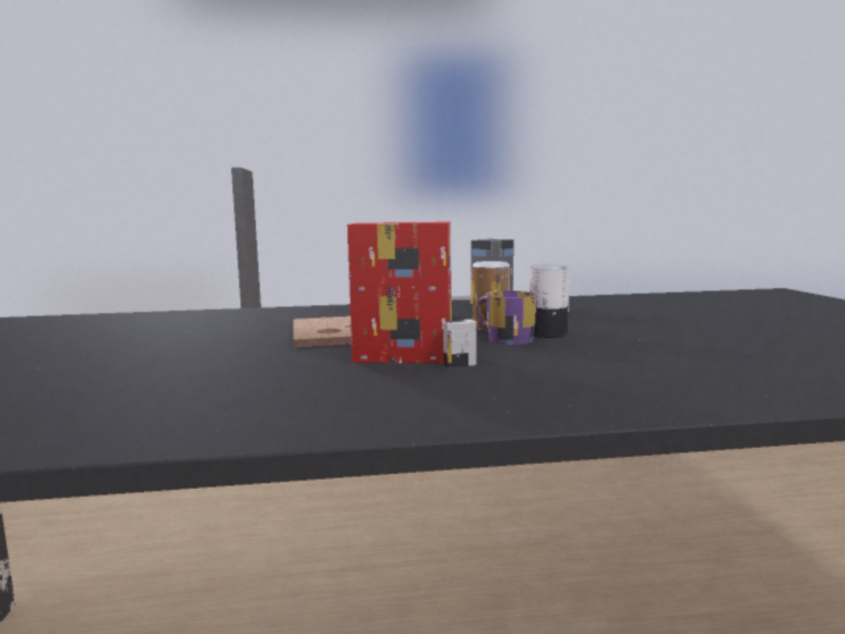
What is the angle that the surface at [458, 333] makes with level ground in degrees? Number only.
90
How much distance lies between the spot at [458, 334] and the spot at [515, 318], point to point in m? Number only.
0.16
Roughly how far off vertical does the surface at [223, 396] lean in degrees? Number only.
90
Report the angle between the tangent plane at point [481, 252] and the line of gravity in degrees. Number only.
0
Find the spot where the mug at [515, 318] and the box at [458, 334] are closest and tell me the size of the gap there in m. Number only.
0.12
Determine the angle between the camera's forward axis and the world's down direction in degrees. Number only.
80
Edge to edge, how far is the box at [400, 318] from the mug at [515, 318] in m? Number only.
0.09
